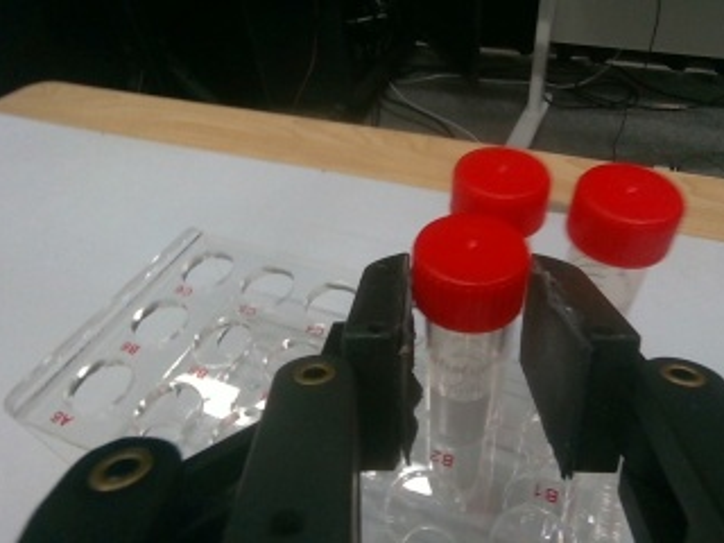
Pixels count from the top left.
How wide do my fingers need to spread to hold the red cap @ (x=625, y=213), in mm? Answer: 20 mm
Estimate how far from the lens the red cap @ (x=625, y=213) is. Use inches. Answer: 3.5 in
